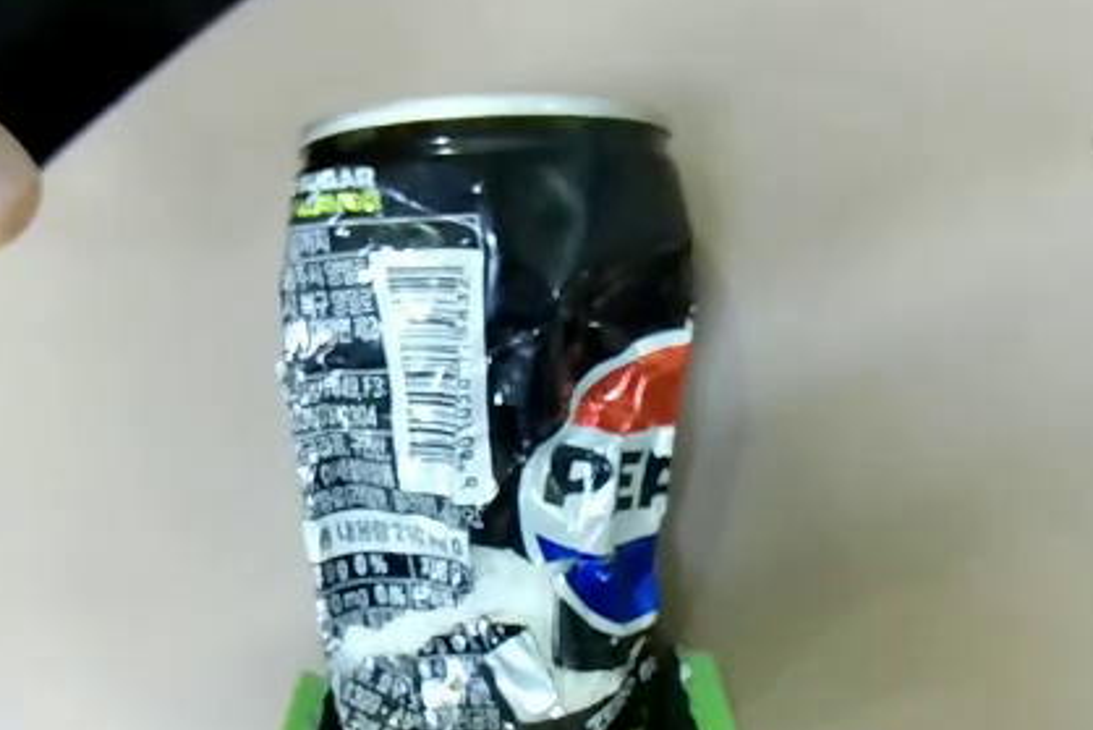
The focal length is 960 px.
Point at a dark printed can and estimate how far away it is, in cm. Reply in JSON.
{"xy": [487, 283], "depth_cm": 10.8}
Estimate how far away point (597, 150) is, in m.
0.109
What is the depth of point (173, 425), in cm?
18.0
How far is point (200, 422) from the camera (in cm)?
17.8
